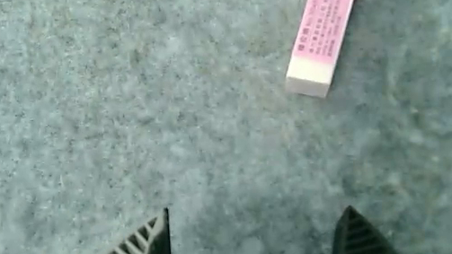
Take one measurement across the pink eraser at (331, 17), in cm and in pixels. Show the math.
Real span ≈ 1.5 cm
Opposite edges: (304, 9), (348, 22)
Span in the image = √((348 - 304)² + (22 - 9)²) = 46 px
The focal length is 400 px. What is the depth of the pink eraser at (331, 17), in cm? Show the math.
Distance from the camera = focal length × real span / span in the image = 400 × 1.5 / 46 = 13.0 cm
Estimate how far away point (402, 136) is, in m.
0.137
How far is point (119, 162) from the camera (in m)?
0.154
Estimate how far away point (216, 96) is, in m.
0.152
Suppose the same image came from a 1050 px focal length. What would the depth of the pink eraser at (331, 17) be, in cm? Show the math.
Distance from the camera = focal length × real span / span in the image = 1050 × 1.5 / 46 = 34.2 cm
